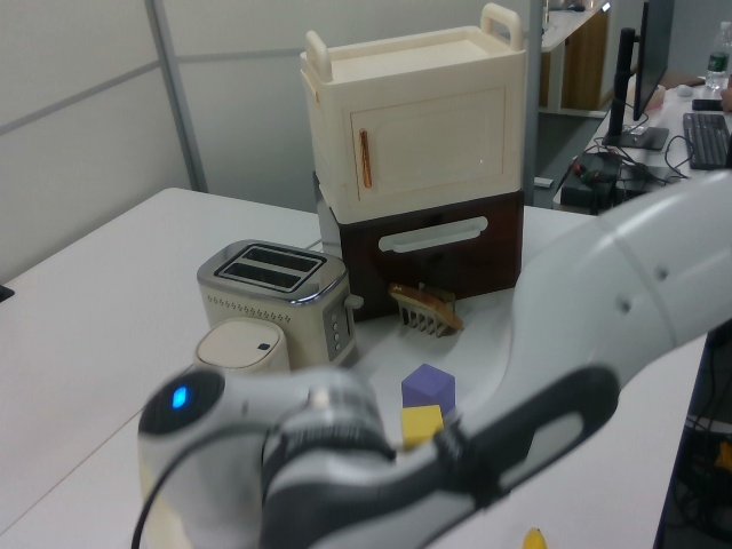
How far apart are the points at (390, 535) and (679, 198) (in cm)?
29.0
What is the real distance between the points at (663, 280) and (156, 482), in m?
0.37
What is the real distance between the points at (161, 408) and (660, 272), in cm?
35.0
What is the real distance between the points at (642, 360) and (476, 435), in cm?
13.1
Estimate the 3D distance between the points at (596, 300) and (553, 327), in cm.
3.4
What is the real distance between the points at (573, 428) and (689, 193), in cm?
17.5
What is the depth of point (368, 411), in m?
0.52
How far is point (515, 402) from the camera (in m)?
0.44
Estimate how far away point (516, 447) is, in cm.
43.4
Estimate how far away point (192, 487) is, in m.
0.49
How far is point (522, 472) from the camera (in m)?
0.45
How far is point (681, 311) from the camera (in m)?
0.45
